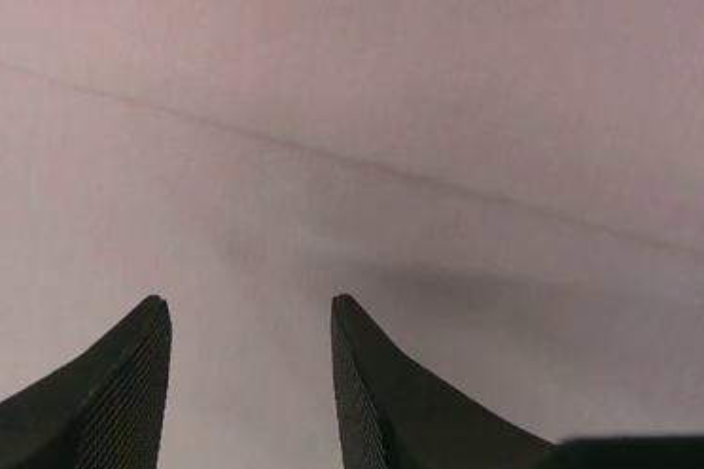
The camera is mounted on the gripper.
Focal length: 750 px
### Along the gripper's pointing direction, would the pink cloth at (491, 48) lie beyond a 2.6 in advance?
no

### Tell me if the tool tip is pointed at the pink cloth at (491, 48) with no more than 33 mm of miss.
no

